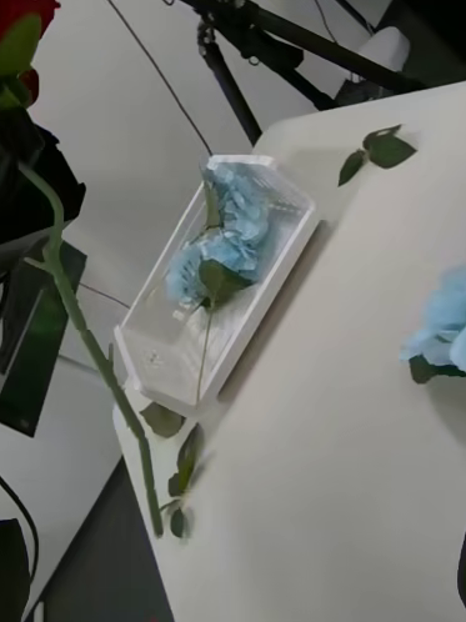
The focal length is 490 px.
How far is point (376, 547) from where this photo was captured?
40.7cm

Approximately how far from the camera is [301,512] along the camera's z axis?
491mm

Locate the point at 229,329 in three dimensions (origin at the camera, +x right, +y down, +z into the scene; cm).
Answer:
(-0.6, 2.8, 76.9)

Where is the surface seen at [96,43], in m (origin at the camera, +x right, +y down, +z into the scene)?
(-0.575, -1.132, 2.014)

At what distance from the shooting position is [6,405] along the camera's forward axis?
4.448 feet

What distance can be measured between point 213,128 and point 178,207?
1.354 ft

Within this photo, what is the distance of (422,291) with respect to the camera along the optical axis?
0.48 m

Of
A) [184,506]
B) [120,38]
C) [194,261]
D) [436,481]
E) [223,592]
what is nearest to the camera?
[436,481]

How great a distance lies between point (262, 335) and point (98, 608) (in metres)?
2.11

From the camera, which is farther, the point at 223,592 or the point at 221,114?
the point at 221,114

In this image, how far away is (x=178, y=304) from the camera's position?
2.950ft

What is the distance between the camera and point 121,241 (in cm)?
233.2

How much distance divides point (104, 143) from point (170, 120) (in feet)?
1.05

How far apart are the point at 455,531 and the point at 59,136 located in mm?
2165

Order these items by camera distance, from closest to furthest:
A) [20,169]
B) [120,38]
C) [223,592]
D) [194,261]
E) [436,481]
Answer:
[20,169] < [436,481] < [223,592] < [194,261] < [120,38]

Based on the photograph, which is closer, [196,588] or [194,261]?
[196,588]

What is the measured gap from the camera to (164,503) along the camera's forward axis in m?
0.71

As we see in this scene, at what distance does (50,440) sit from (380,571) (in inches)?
94.55

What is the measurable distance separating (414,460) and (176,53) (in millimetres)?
2172

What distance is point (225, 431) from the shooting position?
667 mm

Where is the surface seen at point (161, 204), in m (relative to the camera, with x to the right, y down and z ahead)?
(-0.342, -0.514, 2.340)

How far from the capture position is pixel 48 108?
2040 millimetres

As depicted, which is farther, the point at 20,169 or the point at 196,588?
the point at 196,588
